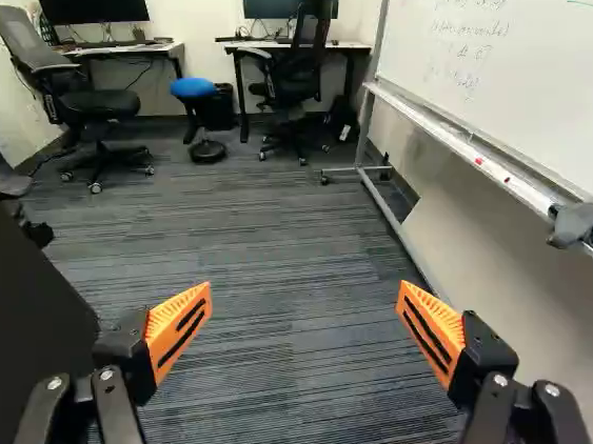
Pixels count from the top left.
Prompt: Give me the range from the camera to the surface at (412, 175). Roughly is fine.
Response: 1.7 m

Prompt: Relative to the camera, is the surface at (185, 91) farther off than the surface at (246, 300)? True or false?
Response: true

Prompt: Tell me the distance from the camera to the blue stool at (193, 88). Roughly is fine.
Response: 1.8 m

Prompt: Depth reading at the surface at (256, 123)? Roughly is fine.
Response: 2.9 m

Prompt: Looking at this photo, what's the depth of the surface at (121, 162)? Roughly is fine.
Response: 2.0 m

Prompt: the surface at (276, 386) or the surface at (435, 350) nearer to camera
Response: the surface at (435, 350)

